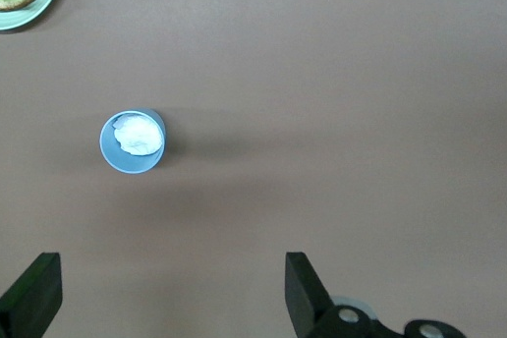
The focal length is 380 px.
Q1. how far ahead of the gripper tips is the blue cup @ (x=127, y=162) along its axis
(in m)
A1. Roughly 0.335 metres ahead of the tips.

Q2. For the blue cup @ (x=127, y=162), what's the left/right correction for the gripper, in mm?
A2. Probably 84 millimetres to the left.

